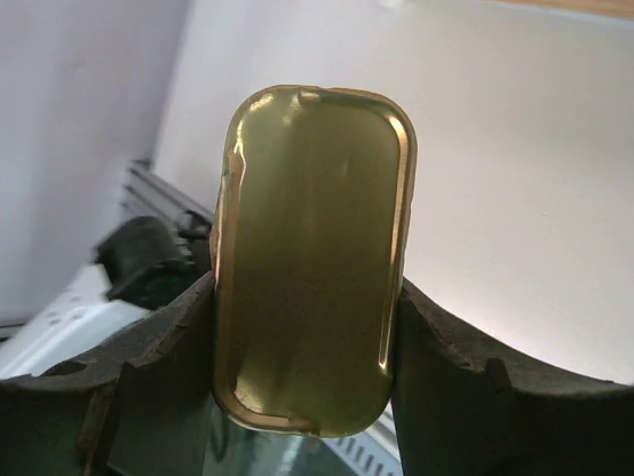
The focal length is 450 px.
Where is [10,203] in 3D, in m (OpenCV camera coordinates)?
(-0.447, -0.051, 0.638)

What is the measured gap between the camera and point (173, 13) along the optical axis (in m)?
0.679

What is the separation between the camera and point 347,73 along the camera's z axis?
425 mm

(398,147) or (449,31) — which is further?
(449,31)

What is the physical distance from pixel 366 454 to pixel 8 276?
608mm

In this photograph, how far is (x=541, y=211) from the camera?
31.0cm

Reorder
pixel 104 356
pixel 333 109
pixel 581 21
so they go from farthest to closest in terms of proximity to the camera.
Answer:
pixel 581 21 → pixel 333 109 → pixel 104 356

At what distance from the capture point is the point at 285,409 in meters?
0.118

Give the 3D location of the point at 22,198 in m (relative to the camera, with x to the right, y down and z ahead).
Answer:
(-0.435, -0.058, 0.646)

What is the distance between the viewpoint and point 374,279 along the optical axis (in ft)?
0.387

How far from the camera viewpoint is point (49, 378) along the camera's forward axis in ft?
0.215

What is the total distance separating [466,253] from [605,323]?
0.100 meters

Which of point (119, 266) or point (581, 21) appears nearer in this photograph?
point (581, 21)

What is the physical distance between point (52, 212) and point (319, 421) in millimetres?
706

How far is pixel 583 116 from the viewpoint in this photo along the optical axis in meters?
0.293

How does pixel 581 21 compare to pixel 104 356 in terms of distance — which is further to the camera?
pixel 581 21

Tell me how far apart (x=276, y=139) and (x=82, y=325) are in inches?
15.13

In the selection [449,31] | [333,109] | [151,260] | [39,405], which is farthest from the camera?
[151,260]

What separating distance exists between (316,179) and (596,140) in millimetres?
254

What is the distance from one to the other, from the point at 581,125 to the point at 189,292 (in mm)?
285

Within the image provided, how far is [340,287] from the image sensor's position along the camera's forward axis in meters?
0.118

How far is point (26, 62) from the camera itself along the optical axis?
577 millimetres

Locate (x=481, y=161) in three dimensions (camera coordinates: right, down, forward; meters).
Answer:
(0.124, -0.058, 0.338)
